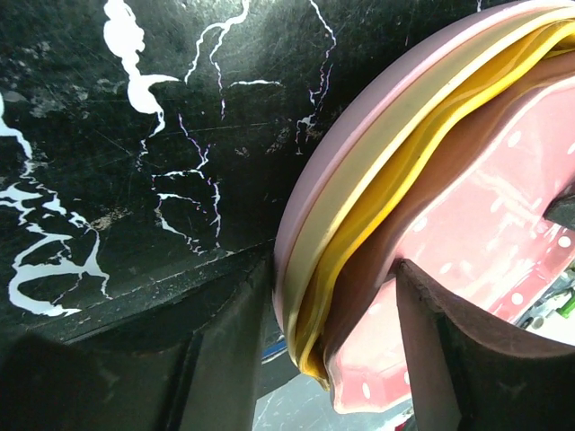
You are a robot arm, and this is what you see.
The Euclidean distance from the gripper fingertips to the pink plate at (572, 135) is 12 centimeters.
